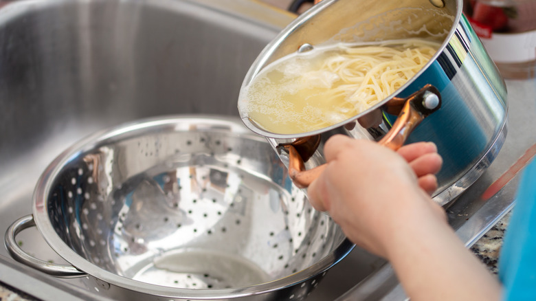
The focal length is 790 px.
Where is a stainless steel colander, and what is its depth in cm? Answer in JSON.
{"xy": [179, 215], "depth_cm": 77.2}
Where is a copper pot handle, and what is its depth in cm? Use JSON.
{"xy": [390, 139], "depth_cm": 50.4}
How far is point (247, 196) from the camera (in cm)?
76.9
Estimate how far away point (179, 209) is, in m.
0.773
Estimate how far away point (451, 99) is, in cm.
53.7
